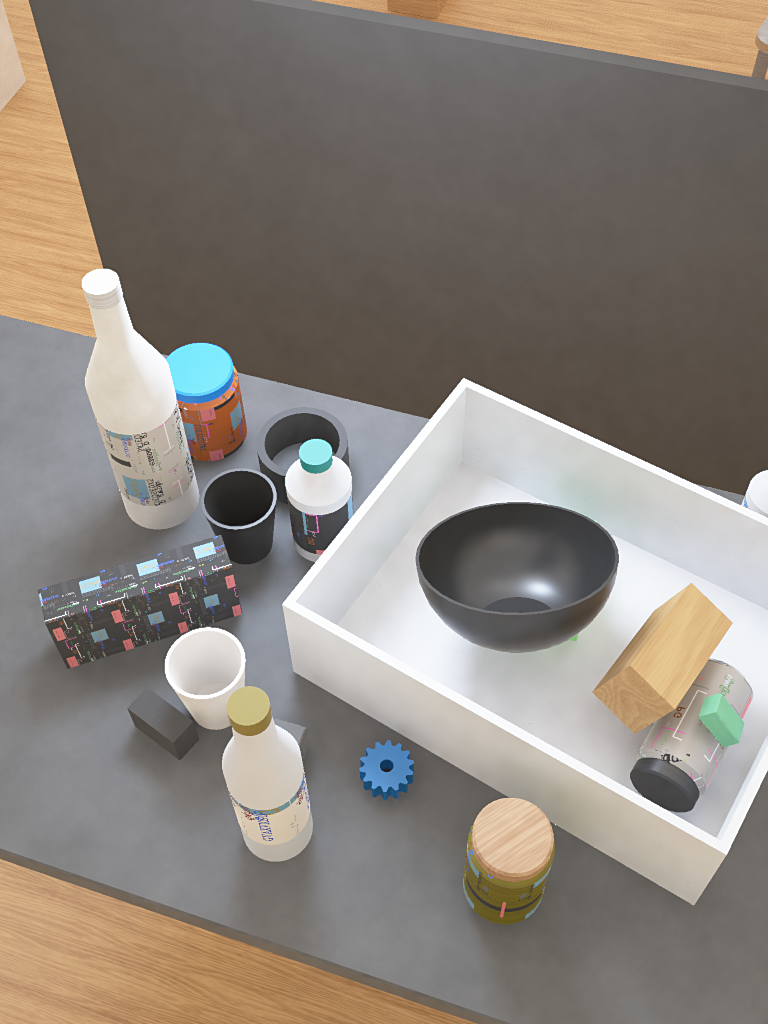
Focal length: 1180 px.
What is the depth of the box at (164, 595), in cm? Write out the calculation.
Actual size ≈ 16.8 cm
Edges: (48, 630), (233, 575)
Size in the image = sqrt((233 - 48)^2 + (630 - 575)^2) = 193 px
Depth = focal length * actual size / size in the image = 1180 * 16.8 / 193 = 102.7 cm
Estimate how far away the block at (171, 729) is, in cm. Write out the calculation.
Actual size ≈ 6.4 cm
Edges: (134, 701), (192, 745)
Size in the image = sqrt((192 - 134)^2 + (745 - 701)^2) = 73 px
Depth = focal length * actual size / size in the image = 1180 * 6.4 / 73 = 103.5 cm
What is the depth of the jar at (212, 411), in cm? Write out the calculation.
Actual size ≈ 12.1 cm
Edges: (196, 343), (224, 457)
Size in the image = sqrt((224 - 196)^2 + (457 - 343)^2) = 117 px
Depth = focal length * actual size / size in the image = 1180 * 12.1 / 117 = 122.0 cm
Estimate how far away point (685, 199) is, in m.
1.368
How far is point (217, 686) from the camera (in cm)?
107.7
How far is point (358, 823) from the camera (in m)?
1.004
